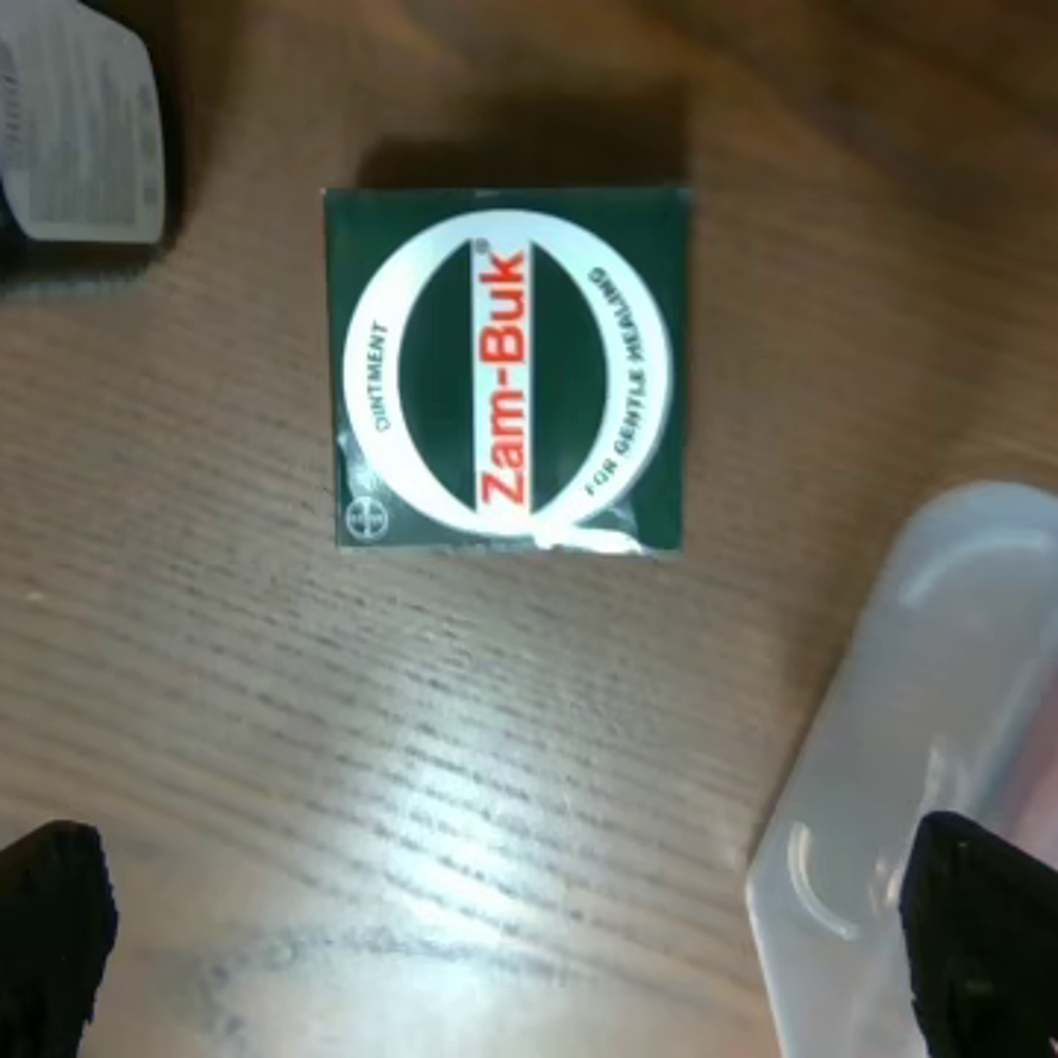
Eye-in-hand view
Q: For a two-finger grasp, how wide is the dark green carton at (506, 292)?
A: Around 59 mm, I'd say.
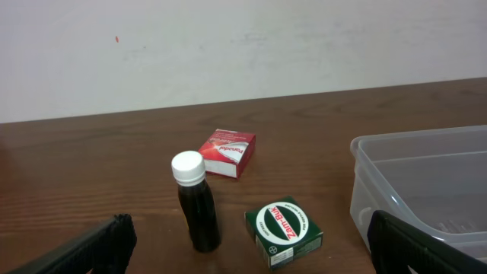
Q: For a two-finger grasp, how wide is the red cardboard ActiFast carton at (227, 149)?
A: Around 76 mm, I'd say.
